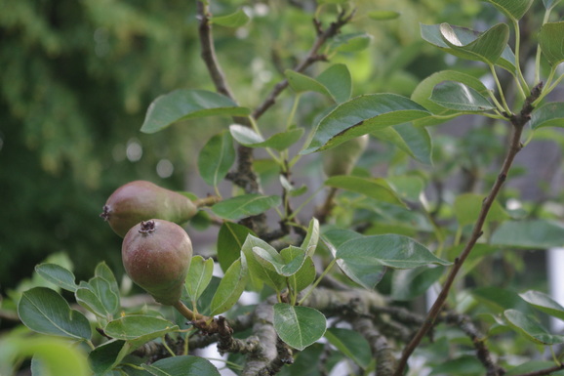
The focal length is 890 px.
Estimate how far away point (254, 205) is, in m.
0.64
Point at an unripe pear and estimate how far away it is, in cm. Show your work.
Location: (144, 206)
Opposite edges: (103, 208), (193, 203)
Apparent span = sqrt((193 - 103)^2 + (208 - 203)^2) = 90 px
True span: about 5.9 cm
Distance from the camera = focal length * true span / apparent span = 890 * 5.9 / 90 = 58.3 cm
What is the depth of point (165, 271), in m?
0.52
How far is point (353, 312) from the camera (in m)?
0.72
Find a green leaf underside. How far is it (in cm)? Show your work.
Location: (363, 118)
Opposite edges: (301, 152), (414, 102)
Apparent span = sqrt((414 - 301)^2 + (152 - 102)^2) = 124 px
True span: about 7.6 cm
Distance from the camera = focal length * true span / apparent span = 890 * 7.6 / 124 = 54.5 cm
